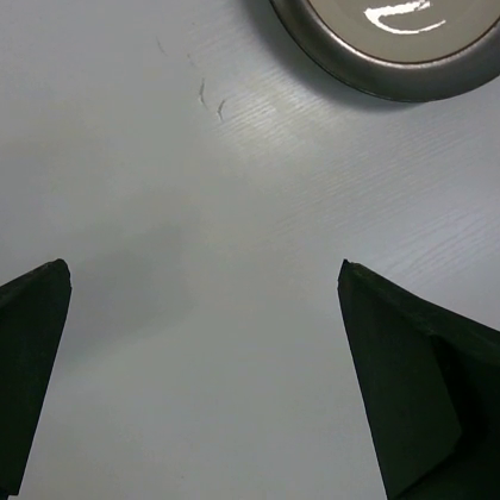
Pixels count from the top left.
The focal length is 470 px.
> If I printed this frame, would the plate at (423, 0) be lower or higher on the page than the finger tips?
In the frame, the plate at (423, 0) appears higher than the finger tips.
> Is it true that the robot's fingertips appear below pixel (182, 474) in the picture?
No.
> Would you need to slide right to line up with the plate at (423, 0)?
yes
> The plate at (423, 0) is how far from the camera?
The plate at (423, 0) lies at roughly 32 centimetres from the camera.
